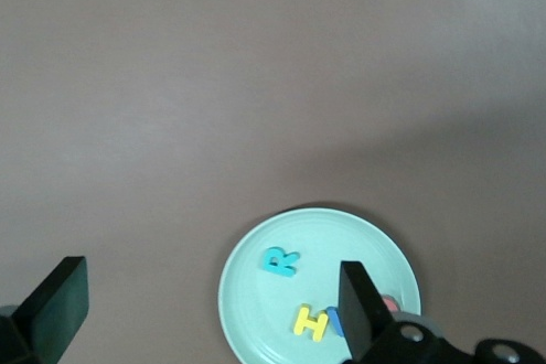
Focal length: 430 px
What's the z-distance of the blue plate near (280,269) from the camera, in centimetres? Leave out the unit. 44.8
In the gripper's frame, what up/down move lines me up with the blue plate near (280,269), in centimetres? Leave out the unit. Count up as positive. -11.9
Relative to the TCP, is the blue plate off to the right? Yes.
